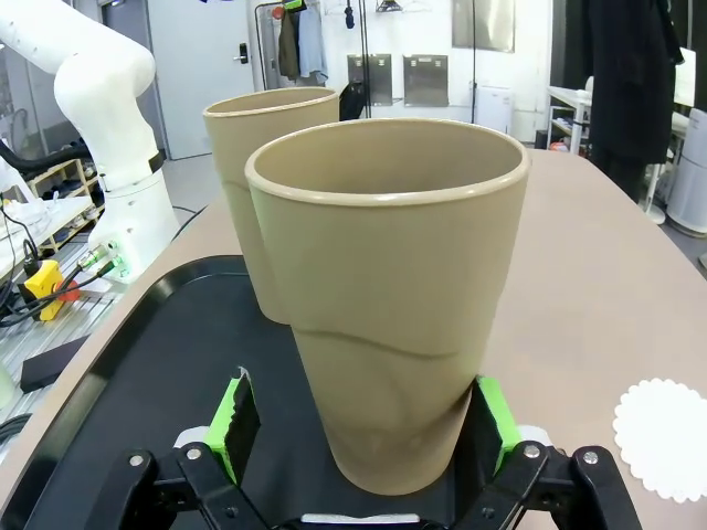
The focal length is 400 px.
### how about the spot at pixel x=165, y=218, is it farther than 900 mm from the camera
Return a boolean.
false

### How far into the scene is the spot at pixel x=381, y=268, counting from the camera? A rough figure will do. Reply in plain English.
From the viewpoint of this photo, the spot at pixel x=381, y=268 is 90 mm away.

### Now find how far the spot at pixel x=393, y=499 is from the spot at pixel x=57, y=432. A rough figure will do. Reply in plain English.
Going straight from the spot at pixel x=57, y=432 to the spot at pixel x=393, y=499 covers 217 mm.

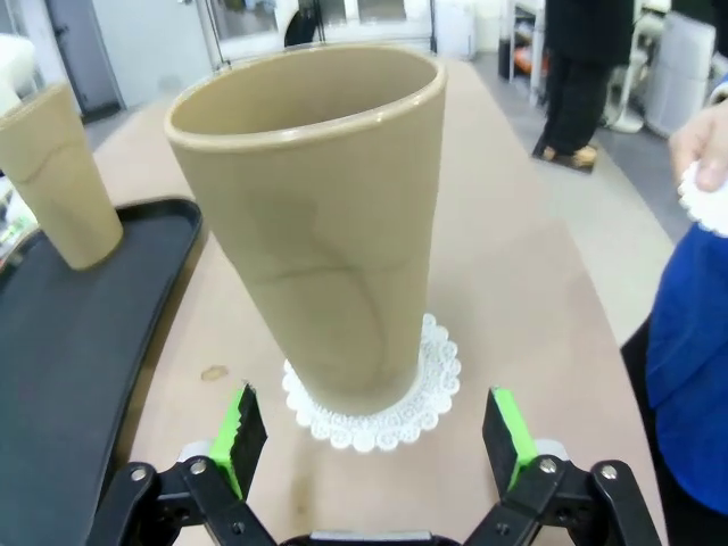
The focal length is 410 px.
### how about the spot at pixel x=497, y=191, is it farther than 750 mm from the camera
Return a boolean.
false

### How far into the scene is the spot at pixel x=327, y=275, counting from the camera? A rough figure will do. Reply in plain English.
From the viewpoint of this photo, the spot at pixel x=327, y=275 is 118 mm away.

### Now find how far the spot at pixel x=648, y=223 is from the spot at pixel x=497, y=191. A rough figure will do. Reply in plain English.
Going straight from the spot at pixel x=497, y=191 to the spot at pixel x=648, y=223 covers 1728 mm.

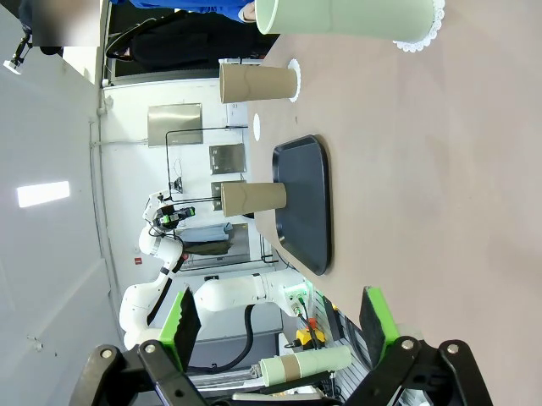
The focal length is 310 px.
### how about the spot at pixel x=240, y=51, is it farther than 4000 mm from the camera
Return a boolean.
false

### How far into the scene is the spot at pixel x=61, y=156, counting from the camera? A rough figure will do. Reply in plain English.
From the viewpoint of this photo, the spot at pixel x=61, y=156 is 2773 mm away.

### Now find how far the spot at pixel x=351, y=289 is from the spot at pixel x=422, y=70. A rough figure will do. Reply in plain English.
Going straight from the spot at pixel x=422, y=70 to the spot at pixel x=351, y=289 covers 343 mm.

